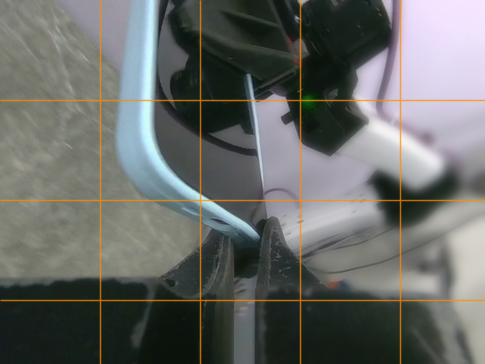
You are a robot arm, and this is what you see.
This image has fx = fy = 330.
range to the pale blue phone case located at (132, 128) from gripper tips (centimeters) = 8
